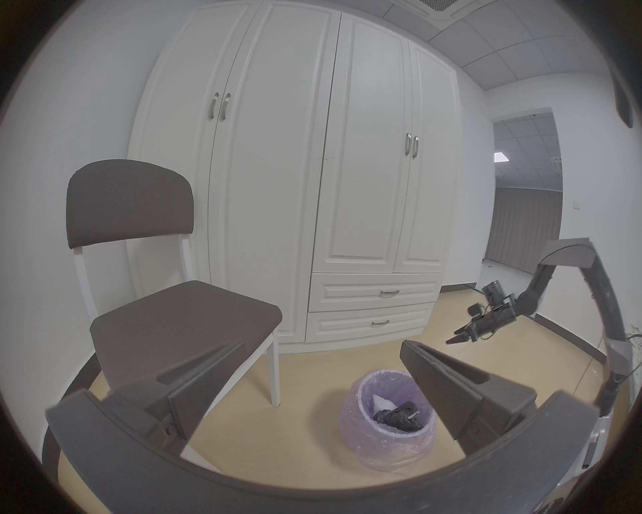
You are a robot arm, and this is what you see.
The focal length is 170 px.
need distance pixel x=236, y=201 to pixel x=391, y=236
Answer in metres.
Somewhere around 0.649 m.
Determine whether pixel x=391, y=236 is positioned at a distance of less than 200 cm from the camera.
Yes
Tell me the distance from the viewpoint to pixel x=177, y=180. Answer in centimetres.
The depth is 40.8 cm.
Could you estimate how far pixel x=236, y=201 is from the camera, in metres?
It's roughly 0.560 m from the lens.
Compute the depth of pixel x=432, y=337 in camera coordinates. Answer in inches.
It's roughly 38.9 in from the lens.
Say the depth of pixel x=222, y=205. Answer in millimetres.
It's roughly 549 mm from the lens.
